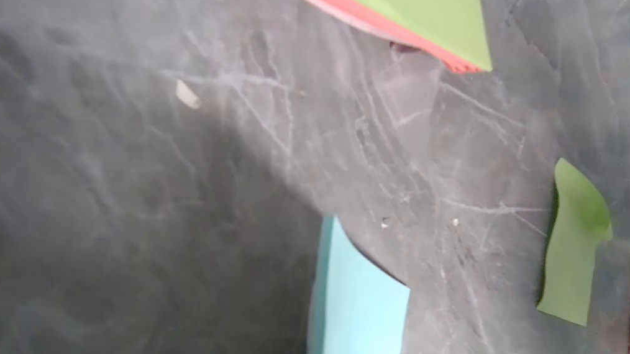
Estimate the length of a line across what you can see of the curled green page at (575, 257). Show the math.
Actual span ~ 7.8 cm
Edge pixels: (568, 321), (586, 178)
Span in the image = sqrt((586 - 568)**2 + (321 - 178)**2) = 144 px
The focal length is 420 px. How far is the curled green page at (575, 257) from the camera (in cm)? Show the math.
Distance = focal length * actual span / span in the image = 420 * 7.8 / 144 = 22.8 cm
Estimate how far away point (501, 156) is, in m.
0.178
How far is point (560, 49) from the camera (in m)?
0.214
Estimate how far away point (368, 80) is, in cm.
12.5
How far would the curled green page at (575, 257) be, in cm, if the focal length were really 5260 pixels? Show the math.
Distance = focal length * actual span / span in the image = 5260 * 7.8 / 144 = 284.9 cm
